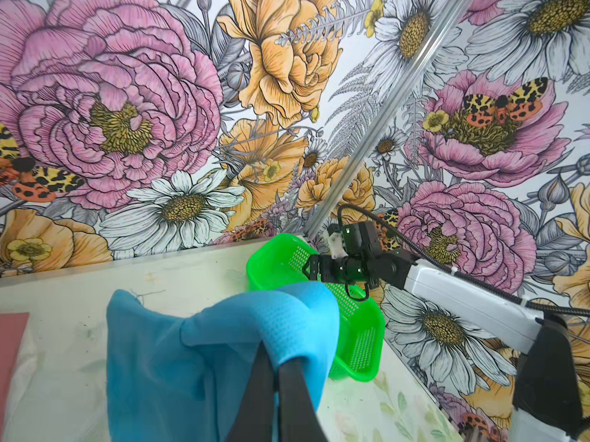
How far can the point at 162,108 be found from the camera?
422 mm

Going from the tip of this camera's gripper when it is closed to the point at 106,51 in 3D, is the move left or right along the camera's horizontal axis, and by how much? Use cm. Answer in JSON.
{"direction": "left", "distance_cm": 26.2}

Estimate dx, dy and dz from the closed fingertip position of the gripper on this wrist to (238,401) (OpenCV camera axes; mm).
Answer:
(-16, 24, 12)

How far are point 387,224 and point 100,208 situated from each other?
0.786 metres

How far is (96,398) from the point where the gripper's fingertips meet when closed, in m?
0.467

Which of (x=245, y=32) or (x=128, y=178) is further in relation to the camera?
(x=128, y=178)

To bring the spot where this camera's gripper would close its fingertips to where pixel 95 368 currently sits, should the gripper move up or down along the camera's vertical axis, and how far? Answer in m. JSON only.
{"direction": "down", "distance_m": 0.184}

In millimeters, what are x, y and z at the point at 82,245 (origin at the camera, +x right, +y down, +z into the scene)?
(-450, 49, 495)

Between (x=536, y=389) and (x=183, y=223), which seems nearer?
(x=536, y=389)

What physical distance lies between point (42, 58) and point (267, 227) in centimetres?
66.8

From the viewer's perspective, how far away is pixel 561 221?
604 mm

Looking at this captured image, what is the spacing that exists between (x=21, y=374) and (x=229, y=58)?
573 millimetres

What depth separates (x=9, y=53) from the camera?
27.4 cm

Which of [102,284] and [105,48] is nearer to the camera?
[105,48]

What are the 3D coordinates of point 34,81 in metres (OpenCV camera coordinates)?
(-0.352, -0.176, 0.303)

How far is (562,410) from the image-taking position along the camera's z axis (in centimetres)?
36.9

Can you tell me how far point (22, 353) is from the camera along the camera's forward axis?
0.359 m

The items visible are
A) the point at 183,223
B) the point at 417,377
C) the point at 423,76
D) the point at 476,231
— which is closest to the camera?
the point at 183,223

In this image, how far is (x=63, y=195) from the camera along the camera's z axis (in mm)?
412

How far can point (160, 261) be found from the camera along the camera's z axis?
1.980 feet

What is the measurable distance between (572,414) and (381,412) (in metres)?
0.355

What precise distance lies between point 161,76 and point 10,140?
231 millimetres

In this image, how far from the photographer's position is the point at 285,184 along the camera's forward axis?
77.8cm

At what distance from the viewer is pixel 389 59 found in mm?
694

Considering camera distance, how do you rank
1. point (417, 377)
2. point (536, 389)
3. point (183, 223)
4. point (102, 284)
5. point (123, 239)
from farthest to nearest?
point (417, 377) → point (183, 223) → point (123, 239) → point (102, 284) → point (536, 389)

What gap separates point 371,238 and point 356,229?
3.5 cm

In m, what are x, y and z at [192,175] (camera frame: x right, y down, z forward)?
(-0.236, -0.097, 0.551)
